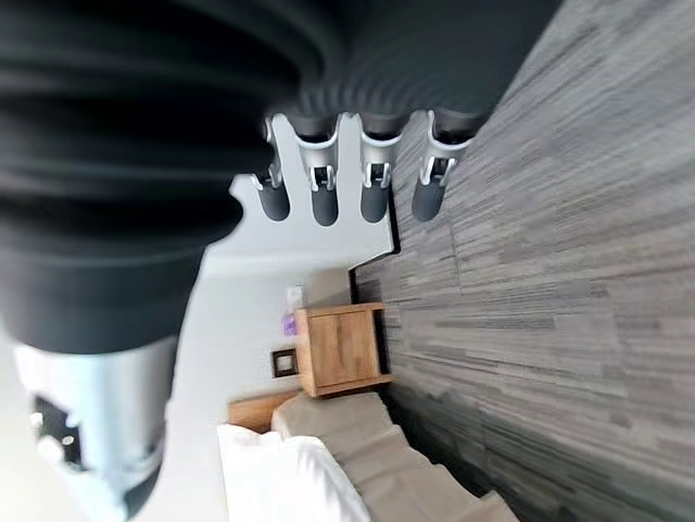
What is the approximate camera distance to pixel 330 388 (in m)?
1.547

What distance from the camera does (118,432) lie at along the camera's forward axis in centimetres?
11.2

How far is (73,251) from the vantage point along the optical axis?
0.071 m

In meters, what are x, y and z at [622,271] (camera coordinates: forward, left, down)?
(0.706, -0.599, -0.013)

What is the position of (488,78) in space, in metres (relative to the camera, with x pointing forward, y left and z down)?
(0.093, -0.042, -0.054)

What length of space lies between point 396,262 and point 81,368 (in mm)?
1464

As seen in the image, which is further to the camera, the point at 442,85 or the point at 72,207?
the point at 442,85

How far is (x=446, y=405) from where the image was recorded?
1281mm

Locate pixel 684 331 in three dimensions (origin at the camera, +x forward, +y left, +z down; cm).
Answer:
(61.6, -64.1, 9.7)

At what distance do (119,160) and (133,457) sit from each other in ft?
0.349

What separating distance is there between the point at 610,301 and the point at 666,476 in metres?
0.349

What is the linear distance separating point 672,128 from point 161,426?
0.890 meters

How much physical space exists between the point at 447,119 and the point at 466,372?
1.189 metres

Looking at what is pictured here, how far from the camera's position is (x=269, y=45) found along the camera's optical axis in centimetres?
6.7

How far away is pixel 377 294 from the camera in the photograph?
67.19 inches

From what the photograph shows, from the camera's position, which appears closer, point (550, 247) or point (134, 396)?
point (134, 396)

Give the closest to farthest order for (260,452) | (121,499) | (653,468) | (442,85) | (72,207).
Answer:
(72,207) → (442,85) → (121,499) → (653,468) → (260,452)

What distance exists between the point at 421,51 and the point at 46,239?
0.303 feet

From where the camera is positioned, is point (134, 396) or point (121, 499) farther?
point (121, 499)

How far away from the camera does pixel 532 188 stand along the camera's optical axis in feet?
2.898

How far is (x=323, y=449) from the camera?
1041 millimetres

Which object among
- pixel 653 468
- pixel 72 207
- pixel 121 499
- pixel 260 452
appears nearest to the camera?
pixel 72 207

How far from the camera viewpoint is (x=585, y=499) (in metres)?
0.814
